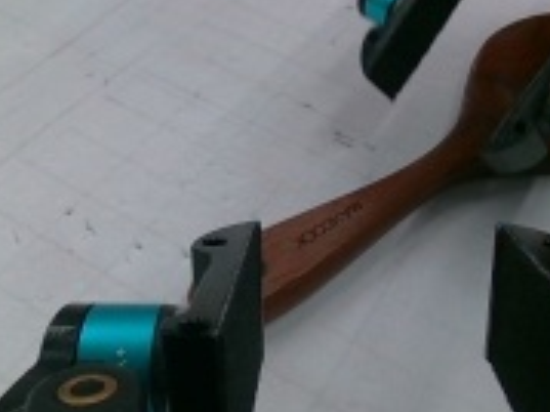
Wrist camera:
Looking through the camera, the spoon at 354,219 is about 0.20 metres away.
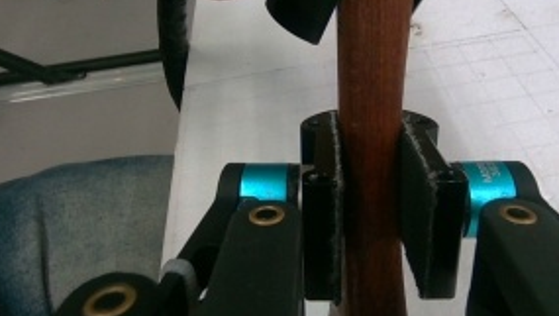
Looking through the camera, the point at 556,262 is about 0.05 metres away.
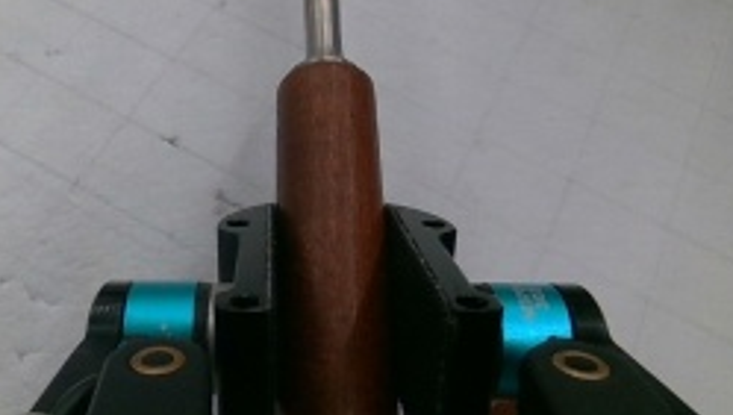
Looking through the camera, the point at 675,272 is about 0.15 metres away.
